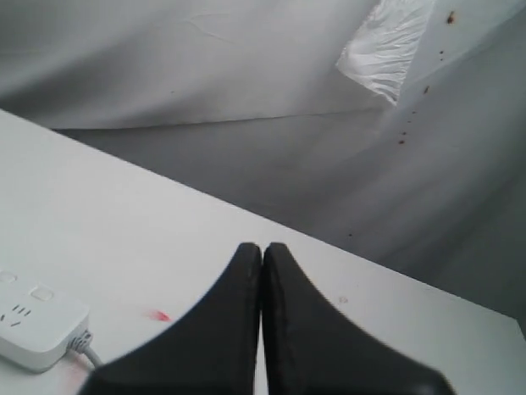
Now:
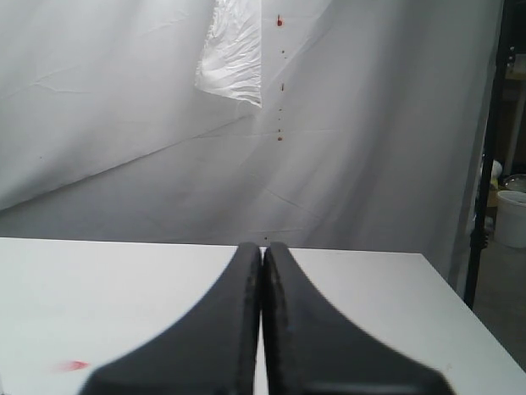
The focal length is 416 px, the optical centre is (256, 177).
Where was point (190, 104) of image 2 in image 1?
[322, 81]
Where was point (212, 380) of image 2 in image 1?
on the gripper
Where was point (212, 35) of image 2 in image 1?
[373, 17]
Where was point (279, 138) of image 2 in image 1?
[401, 141]
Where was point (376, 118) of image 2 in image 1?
[521, 153]
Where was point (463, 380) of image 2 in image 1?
out of view
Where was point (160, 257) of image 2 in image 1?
[252, 229]
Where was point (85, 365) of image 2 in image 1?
[166, 318]
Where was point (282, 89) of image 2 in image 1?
[425, 91]
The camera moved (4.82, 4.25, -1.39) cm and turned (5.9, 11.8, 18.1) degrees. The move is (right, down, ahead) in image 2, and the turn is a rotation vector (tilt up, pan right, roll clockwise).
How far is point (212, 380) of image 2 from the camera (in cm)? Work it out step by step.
In image 1: it moves with the camera, so can't triangulate
Depth by eye: about 5.2 cm
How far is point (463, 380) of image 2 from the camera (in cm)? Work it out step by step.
In image 1: out of view, so can't triangulate
Depth by eye: about 43.1 cm
